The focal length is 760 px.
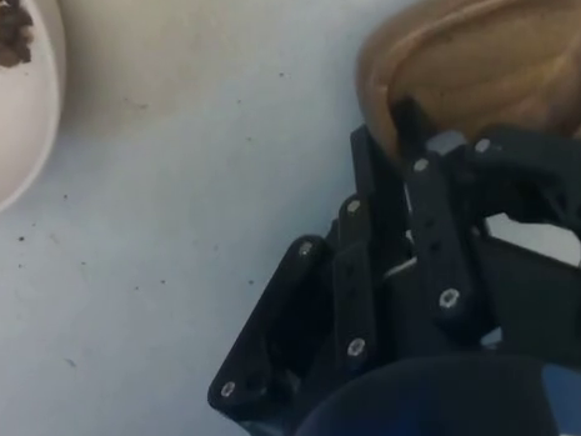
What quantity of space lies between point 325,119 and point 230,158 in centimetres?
3.9

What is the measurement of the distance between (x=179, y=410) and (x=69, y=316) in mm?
72

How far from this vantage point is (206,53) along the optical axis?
267 millimetres

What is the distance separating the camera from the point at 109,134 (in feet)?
0.942

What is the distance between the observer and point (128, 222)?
30.8 cm

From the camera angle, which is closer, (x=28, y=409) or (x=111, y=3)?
(x=111, y=3)

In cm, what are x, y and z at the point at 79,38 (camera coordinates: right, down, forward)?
(-7.3, -6.2, 26.8)

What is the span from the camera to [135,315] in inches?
13.16

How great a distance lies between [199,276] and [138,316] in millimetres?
37

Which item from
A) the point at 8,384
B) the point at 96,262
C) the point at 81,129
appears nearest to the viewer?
the point at 81,129

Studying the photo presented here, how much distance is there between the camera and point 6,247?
319mm

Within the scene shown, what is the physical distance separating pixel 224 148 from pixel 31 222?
88mm

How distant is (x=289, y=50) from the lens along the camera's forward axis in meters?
0.264

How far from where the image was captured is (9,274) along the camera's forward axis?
326mm

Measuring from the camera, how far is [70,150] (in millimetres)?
292

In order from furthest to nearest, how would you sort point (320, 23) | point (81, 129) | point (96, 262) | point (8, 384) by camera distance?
point (8, 384), point (96, 262), point (81, 129), point (320, 23)

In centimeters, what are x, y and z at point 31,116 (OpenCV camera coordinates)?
(-8.7, -3.4, 26.1)

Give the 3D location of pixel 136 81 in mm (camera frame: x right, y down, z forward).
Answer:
(-55, -48, 275)

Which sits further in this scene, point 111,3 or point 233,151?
point 233,151

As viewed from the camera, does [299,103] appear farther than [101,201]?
No

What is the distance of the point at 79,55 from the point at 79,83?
0.010 metres

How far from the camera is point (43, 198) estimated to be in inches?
11.99

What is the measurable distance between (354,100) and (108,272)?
0.129 metres
